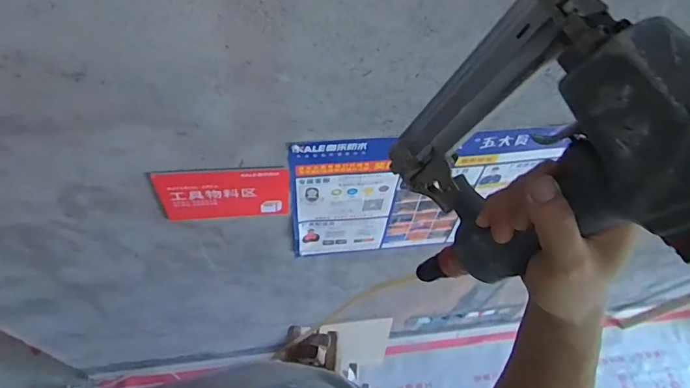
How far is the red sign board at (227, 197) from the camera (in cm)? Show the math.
Edges: (157, 197), (289, 190)
Real size ≈ 32.2 cm
Apparent size = sqrt((289 - 157)^2 + (197 - 190)^2) = 132 px
Focal length ≈ 450 px
Distance = focal length * real size / apparent size = 450 * 32.2 / 132 = 109.8 cm
